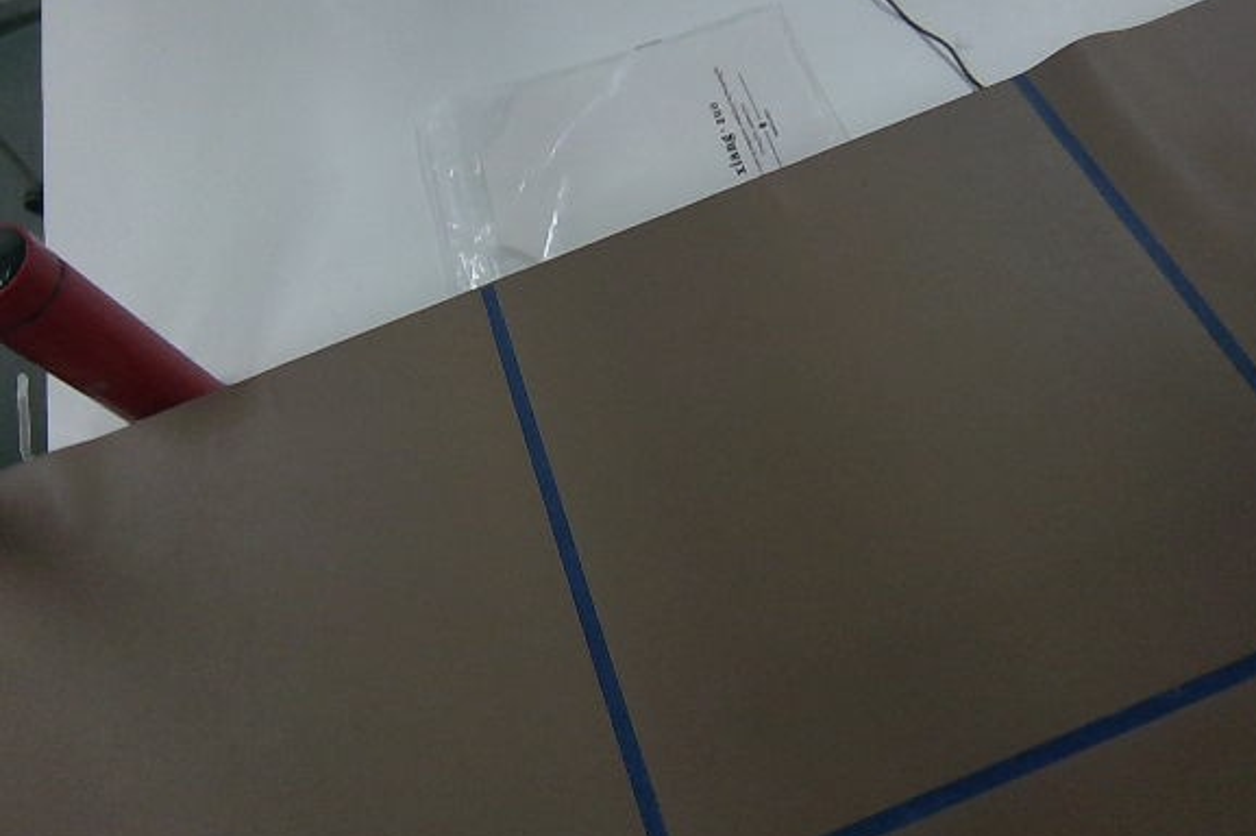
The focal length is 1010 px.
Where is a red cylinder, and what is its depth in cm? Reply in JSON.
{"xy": [88, 347], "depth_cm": 66.4}
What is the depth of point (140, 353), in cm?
69.9
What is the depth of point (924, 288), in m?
0.638
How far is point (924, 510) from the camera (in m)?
0.569
